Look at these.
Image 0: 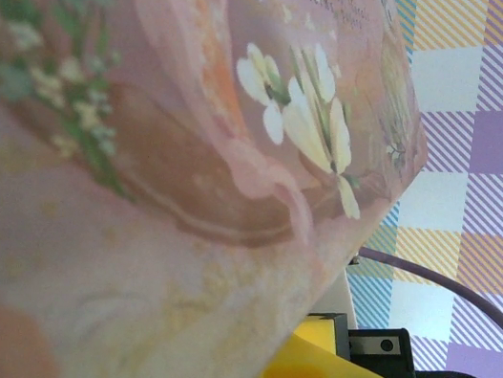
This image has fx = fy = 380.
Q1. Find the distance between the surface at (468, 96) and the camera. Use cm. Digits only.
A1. 56.1

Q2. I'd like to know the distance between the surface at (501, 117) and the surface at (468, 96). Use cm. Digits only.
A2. 5.2

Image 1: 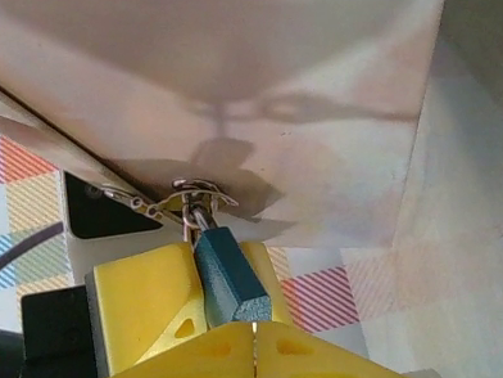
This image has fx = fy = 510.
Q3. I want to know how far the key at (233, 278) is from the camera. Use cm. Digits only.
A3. 11.5

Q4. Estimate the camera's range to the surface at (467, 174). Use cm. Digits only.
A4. 24.5

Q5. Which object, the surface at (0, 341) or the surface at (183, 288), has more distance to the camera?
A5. surface at (0, 341)

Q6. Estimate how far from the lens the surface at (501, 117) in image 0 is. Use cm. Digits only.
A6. 55.0

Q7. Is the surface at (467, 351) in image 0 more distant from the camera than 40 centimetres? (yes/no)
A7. yes

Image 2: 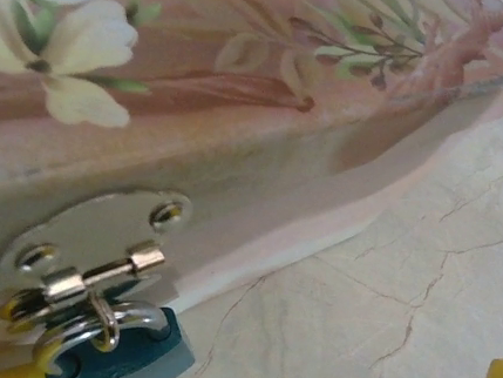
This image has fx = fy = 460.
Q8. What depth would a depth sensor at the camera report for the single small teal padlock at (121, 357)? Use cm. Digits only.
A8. 8.4

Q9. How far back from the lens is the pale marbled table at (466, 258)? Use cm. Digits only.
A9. 18.8

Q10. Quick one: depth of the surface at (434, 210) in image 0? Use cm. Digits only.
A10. 58.8

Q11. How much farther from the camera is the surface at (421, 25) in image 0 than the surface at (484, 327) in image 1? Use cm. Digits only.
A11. 30.0

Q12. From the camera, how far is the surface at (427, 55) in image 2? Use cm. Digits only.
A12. 8.9

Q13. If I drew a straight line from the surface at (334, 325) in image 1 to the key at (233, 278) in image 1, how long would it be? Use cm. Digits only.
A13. 70.3

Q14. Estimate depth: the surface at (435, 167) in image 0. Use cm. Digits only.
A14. 58.3

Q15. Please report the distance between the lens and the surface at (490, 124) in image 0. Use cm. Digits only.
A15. 55.5

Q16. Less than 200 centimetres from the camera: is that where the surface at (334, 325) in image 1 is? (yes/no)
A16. yes

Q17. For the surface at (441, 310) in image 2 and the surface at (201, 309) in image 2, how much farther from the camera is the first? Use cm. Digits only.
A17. 3.3

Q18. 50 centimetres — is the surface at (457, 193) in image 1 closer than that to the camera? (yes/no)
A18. yes

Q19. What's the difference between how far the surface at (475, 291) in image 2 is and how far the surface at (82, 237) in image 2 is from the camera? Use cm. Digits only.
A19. 11.9

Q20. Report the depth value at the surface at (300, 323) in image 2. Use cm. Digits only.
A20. 14.3

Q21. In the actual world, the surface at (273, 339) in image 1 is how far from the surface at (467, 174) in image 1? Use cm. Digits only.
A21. 19.3

